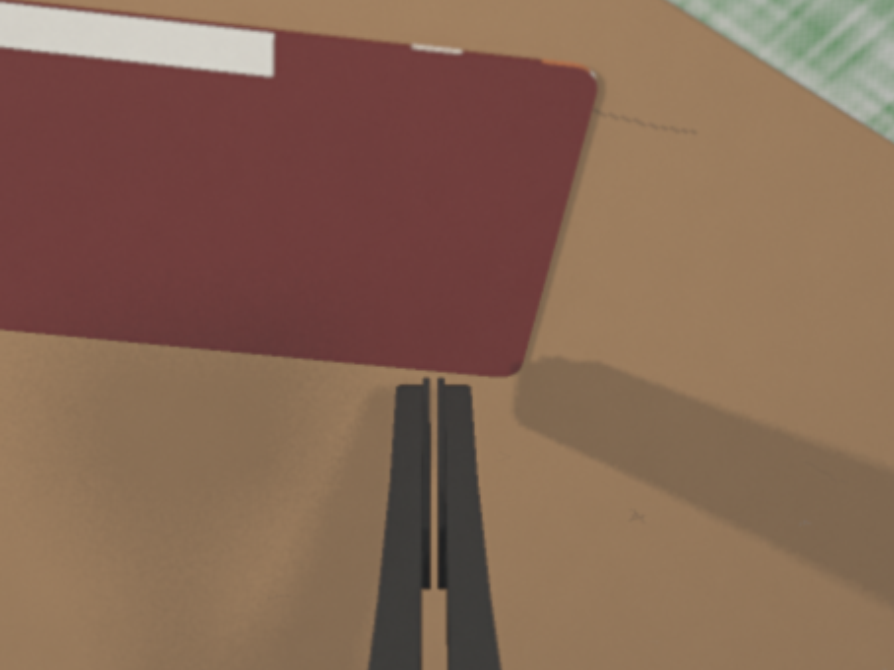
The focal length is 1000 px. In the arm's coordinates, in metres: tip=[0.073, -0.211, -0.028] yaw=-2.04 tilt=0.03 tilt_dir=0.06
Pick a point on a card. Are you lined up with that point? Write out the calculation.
Card: at (215, 178)
Where the gripper would land: (434, 348)
Error right in the picture ≈ -0.027 m
Error up in the picture ≈ 0.031 m
Picture right, in the arm's axes = (cos(yaw), sin(yaw)) = (cos(-2.04), sin(-2.04)) = (-0.452, -0.892)
Picture up, in the arm's axes = (-sin(yaw), cos(yaw)) = (0.892, -0.452)
Move = error right × picture right + error up × picture up = -0.027 × (-0.452, -0.892) + 0.031 × (0.892, -0.452) = (0.040, 0.010) m
Goal = tip + move = (0.073, -0.211) + (0.040, 0.010) = (0.113, -0.201) m
Length of the move = √(0.040² + 0.010²) = 0.041 m
Lined up (within 0.02 m)? 0.041 ≥ 0.02, so no
